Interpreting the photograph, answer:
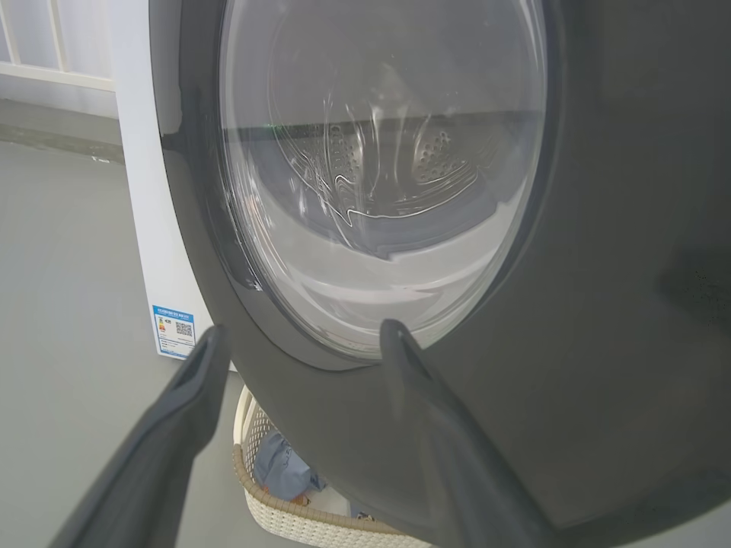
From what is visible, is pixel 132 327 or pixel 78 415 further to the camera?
pixel 132 327

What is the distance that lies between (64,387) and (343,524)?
18.72 inches

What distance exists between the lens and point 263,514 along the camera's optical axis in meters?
0.41

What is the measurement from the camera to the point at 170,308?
0.54 meters

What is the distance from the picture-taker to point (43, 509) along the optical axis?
1.321ft

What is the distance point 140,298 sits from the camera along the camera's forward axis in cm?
71.1

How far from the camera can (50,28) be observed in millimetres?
1001

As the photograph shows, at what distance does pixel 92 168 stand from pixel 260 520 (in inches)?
47.82

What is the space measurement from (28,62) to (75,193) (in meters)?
0.55

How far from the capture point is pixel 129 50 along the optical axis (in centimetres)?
34.1

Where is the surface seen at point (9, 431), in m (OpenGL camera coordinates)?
(-0.491, -0.221, -0.455)

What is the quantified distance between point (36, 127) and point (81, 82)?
8.95 inches

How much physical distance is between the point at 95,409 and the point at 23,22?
1.28 m

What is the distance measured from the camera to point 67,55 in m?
1.05

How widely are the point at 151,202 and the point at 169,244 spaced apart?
6.2cm

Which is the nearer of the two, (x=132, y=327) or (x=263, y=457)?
(x=263, y=457)

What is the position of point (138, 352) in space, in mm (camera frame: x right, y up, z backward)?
(-395, -139, -614)

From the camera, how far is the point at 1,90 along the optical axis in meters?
1.21

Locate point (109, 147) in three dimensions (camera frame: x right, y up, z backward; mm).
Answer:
(-854, 425, -1144)

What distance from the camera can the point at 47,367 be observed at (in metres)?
0.55
